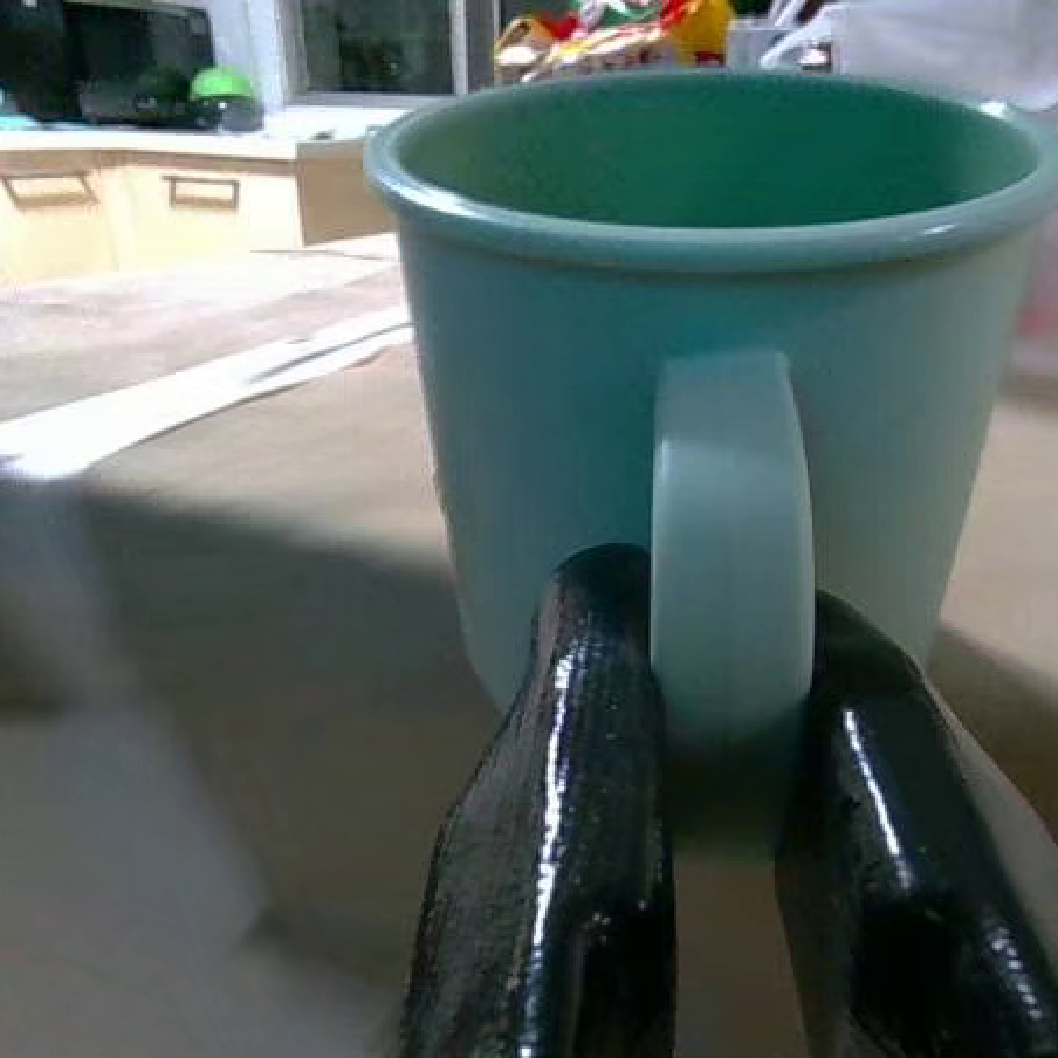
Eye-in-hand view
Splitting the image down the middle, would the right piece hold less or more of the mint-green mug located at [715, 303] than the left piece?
More
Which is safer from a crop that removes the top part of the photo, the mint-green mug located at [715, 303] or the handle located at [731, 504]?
The handle
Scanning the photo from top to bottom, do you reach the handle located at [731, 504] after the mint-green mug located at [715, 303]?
Yes
